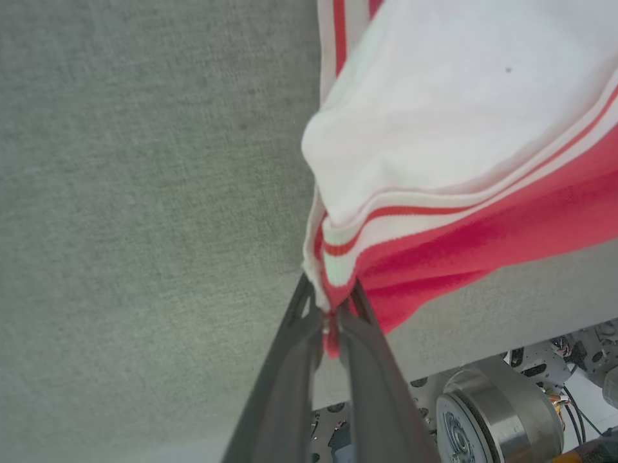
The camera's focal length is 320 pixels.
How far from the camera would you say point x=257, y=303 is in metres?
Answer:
0.136
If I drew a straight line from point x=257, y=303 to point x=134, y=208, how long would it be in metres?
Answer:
0.059
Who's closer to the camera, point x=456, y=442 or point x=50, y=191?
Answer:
point x=50, y=191
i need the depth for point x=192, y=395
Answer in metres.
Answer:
0.155
